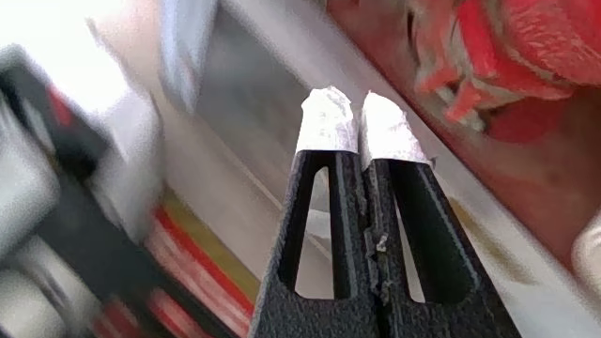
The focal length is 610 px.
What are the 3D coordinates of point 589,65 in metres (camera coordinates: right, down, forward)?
(0.146, -0.053, 0.300)

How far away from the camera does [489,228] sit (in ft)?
1.517

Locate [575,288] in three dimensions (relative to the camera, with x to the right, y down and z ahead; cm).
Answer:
(21.2, 9.2, 46.8)

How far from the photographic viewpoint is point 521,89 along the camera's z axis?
1.287ft

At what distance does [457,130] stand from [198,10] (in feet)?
0.819

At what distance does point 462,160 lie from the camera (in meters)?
0.487

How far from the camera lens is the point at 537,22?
0.303m

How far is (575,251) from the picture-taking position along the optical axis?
19.05 inches

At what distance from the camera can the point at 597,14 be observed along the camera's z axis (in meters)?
0.272

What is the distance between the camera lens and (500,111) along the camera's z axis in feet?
1.592

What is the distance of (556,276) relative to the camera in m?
0.466

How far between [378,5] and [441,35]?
58mm

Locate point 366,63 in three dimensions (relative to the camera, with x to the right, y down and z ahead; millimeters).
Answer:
(51, -82, 461)

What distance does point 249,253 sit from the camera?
5.447 ft
